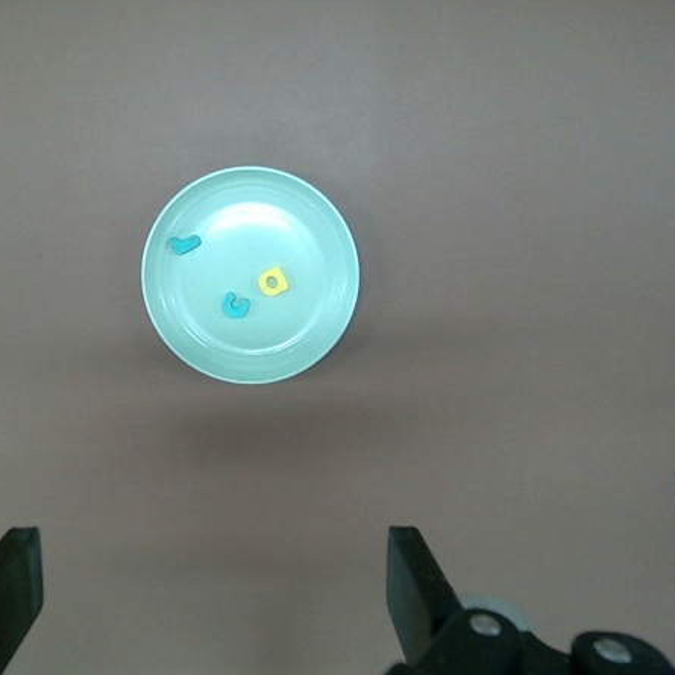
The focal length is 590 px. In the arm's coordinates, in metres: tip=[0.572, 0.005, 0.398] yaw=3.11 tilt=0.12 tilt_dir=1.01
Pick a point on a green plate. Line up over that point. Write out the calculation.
Green plate: pixel (251, 269)
Where the gripper would land: (267, 304)
Gap right in the picture ≈ -0.015 m
Gap up in the picture ≈ 0.033 m
Picture right, in the arm's axes = (cos(yaw), sin(yaw)) = (cos(3.11), sin(3.11)) = (-1.000, 0.032)
Picture up, in the arm's axes = (-sin(yaw), cos(yaw)) = (-0.032, -1.000)
Move = gap right × picture right + gap up × picture up = -0.015 × (-1.000, 0.032) + 0.033 × (-0.032, -1.000) = (0.014, -0.033) m
Target = tip + move = (0.572, 0.005) + (0.014, -0.033) = (0.586, -0.028) m
Length of the move = √(0.014² + (-0.033)²) = 0.036 m
Lined up already (within 0.02 m)? 0.036 ≥ 0.02, so no
